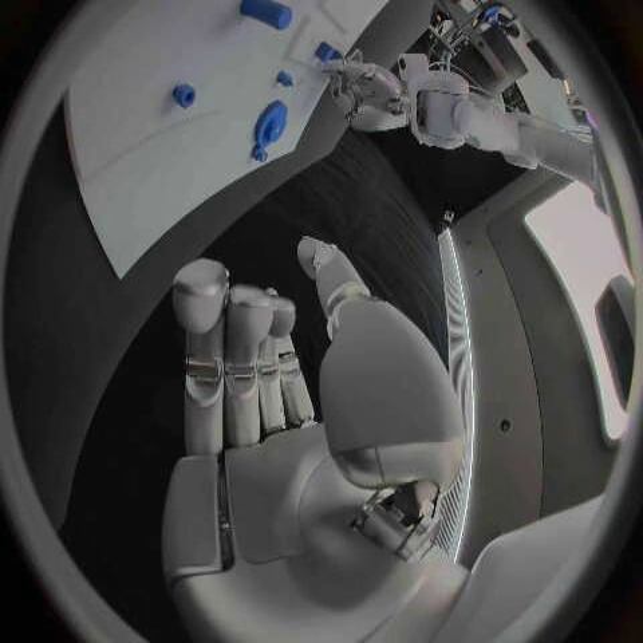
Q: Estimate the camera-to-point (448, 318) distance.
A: Around 5.6 ft
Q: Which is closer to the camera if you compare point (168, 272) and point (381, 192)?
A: Point (168, 272)
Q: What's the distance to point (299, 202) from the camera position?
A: Around 3.3 ft
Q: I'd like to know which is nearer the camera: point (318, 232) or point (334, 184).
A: Point (318, 232)
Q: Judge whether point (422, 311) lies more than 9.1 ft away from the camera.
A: Nope
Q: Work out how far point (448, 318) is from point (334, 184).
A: Around 5.4 ft
